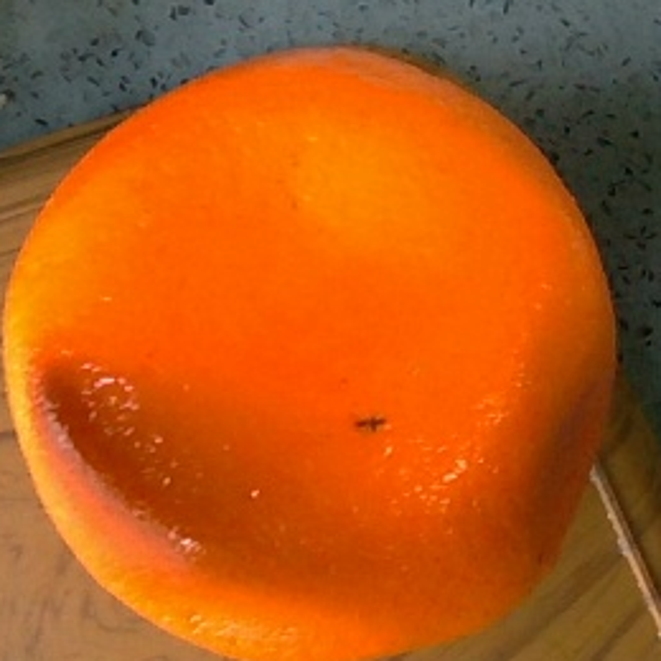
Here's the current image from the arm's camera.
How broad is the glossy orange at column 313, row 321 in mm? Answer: Measured across, the glossy orange at column 313, row 321 comes to 66 millimeters.
